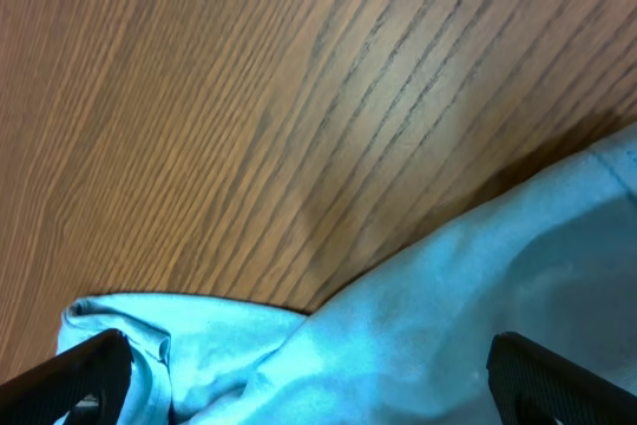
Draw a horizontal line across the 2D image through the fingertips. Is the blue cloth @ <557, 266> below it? no
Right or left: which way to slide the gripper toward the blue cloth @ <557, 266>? right
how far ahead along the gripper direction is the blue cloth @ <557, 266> approx. 53 millimetres
